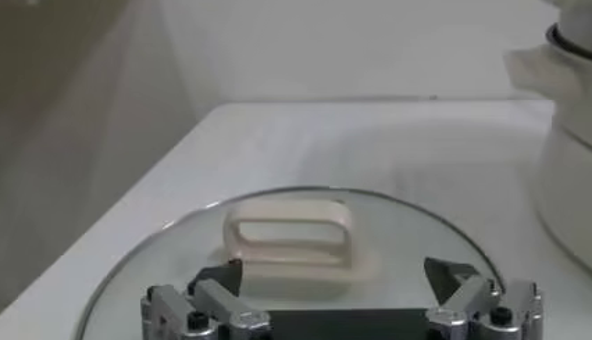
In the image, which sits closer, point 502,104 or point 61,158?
point 502,104

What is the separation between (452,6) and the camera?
60.2 cm

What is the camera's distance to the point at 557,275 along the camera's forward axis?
0.312 metres

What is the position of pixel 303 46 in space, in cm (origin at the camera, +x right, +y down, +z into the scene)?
(1.2, -18.0, 66.2)

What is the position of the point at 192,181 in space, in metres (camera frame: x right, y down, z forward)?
(-0.109, 0.012, 0.487)

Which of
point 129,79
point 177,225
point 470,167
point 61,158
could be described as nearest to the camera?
point 177,225

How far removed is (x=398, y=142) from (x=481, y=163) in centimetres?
10.1

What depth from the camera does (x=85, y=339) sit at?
0.970 feet

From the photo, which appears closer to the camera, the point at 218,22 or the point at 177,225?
the point at 177,225

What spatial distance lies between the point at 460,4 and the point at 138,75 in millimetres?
490

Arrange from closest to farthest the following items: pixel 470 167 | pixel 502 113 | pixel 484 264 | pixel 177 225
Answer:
pixel 484 264
pixel 177 225
pixel 470 167
pixel 502 113

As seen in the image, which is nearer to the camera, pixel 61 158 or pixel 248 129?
pixel 248 129

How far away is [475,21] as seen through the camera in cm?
60.6

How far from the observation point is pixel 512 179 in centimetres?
43.8

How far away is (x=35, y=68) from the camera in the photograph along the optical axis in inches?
29.15

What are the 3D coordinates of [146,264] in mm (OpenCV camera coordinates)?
(-116, 74, 362)

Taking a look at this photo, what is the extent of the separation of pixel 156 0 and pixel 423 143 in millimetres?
437

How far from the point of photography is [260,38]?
0.667 m

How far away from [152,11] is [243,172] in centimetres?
33.7

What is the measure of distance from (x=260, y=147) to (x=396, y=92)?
0.787 feet

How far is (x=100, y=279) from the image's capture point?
0.352 meters

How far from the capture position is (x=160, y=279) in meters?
0.343

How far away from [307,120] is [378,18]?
0.173 m
